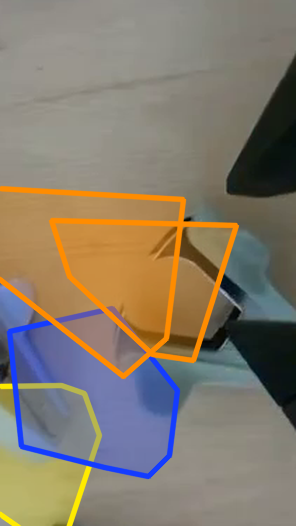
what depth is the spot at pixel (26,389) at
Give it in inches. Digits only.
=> 5.3
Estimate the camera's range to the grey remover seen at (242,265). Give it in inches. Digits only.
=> 4.7
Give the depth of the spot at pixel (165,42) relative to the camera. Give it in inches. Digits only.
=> 5.2
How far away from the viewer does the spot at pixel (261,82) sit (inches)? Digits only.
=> 5.1
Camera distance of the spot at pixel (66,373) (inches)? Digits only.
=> 5.8
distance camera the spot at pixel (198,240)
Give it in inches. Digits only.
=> 4.7
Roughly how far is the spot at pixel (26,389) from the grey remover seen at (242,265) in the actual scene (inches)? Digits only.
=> 2.9
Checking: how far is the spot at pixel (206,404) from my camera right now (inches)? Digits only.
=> 5.6
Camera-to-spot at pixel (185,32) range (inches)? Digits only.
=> 5.2
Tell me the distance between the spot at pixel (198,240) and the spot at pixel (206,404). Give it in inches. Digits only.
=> 2.2
